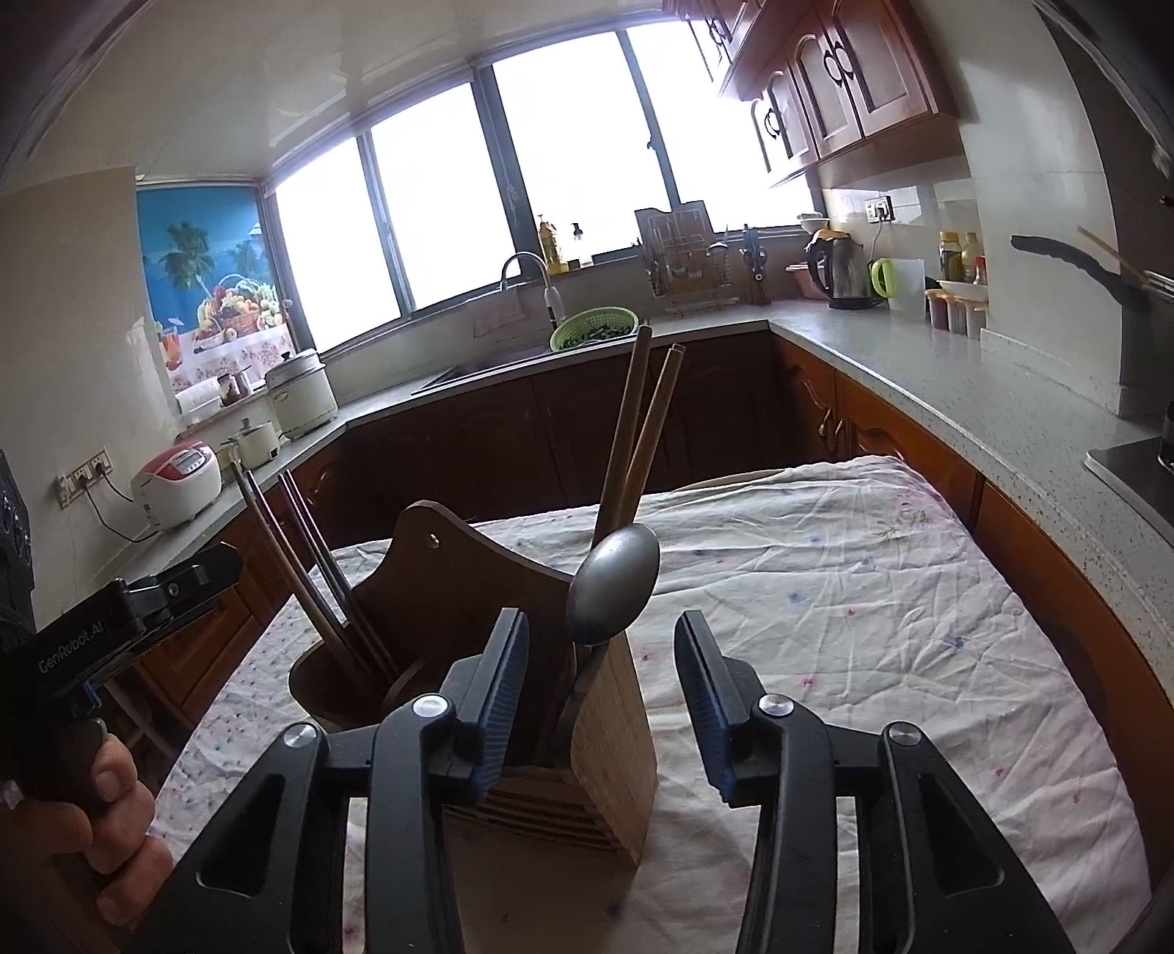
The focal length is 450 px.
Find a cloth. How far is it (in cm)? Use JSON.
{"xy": [841, 577], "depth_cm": 31.7}
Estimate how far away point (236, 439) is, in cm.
114.7
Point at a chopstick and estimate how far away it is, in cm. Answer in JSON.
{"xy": [613, 508], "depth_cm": 13.7}
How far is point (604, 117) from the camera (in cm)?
141.9
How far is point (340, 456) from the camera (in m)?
1.37
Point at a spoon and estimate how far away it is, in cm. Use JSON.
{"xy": [613, 584], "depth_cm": 10.9}
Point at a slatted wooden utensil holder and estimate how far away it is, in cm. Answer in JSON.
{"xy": [580, 759], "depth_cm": 12.2}
